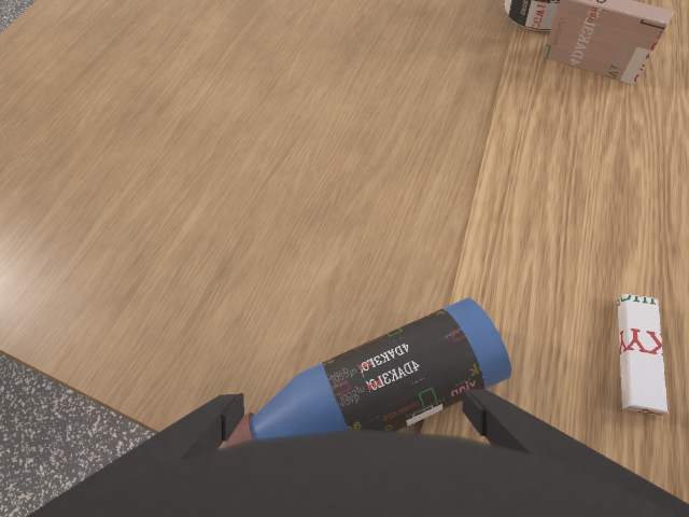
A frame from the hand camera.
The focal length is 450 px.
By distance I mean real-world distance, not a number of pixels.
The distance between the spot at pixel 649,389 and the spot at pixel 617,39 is 9.5 inches.
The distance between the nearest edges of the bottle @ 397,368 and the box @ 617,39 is 9.1 inches.
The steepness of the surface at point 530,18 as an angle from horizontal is 90 deg.
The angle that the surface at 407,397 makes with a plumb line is 52 deg.
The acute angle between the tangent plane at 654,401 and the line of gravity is 90 deg.
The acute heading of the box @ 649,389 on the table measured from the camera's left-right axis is 77 deg.
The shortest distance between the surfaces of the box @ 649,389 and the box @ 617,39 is 7.1 inches.
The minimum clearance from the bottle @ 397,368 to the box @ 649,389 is 2.4 inches.
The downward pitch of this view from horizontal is 61 deg.
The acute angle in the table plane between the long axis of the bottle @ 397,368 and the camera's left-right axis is 23 deg.
